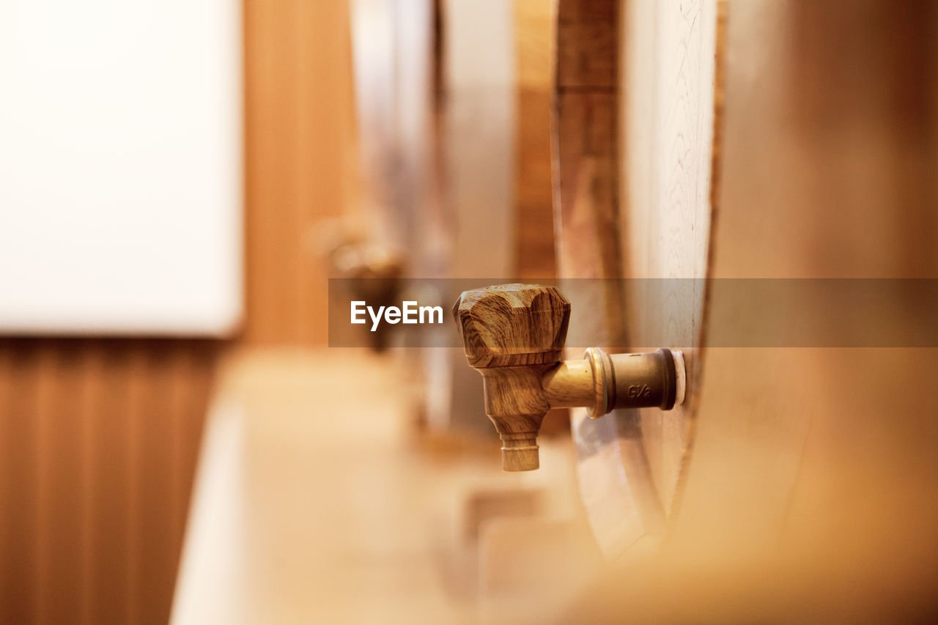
Tell me the distance between the camera and the spot at pixel 602,334. I need it in centimetres. Round it.
=> 60 centimetres.
How far into the scene is the faceted wooden knob @ 512,324, counting from the camera in centimetres? Round it.
=> 51 centimetres.
Calculate the distance from the faceted wooden knob @ 512,324 to the spot at pixel 819,116. I need it in centimetres. Round it.
=> 14 centimetres.
depth from camera for the spot at pixel 801,9
I need it in centimetres. Round it.
=> 47 centimetres.
Depth of the spot at pixel 758,423 from the viewer in centimetres? Round it.
=> 50 centimetres.
Are the camera and the spot at pixel 819,116 less than 98 centimetres apart?
=> Yes.
If I drew a straight line from the spot at pixel 602,334 to the spot at pixel 758,423, how long would it be in centimetres? Round it.
=> 12 centimetres.
